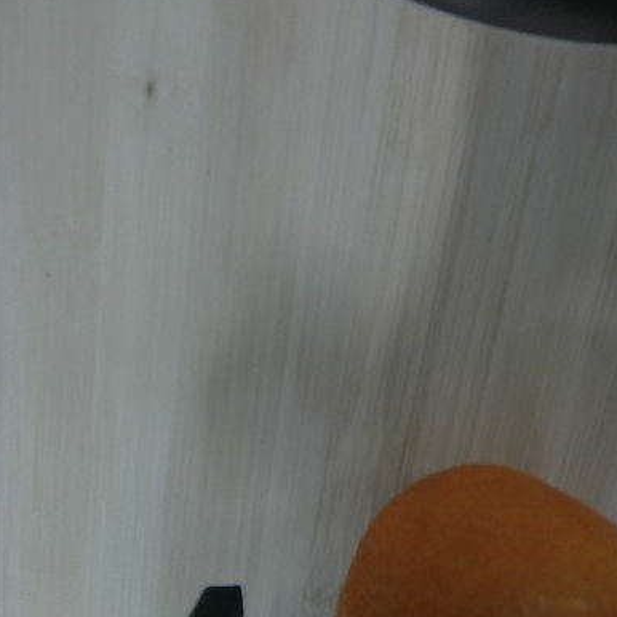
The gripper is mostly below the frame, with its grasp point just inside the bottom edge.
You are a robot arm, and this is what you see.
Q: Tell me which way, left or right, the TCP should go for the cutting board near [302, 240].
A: left
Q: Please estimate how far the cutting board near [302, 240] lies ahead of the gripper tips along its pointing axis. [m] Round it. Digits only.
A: 0.02
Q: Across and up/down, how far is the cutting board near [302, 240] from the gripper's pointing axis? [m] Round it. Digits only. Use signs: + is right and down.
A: (-0.04, -0.08)
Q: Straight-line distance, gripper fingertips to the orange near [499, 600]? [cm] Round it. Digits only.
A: 2
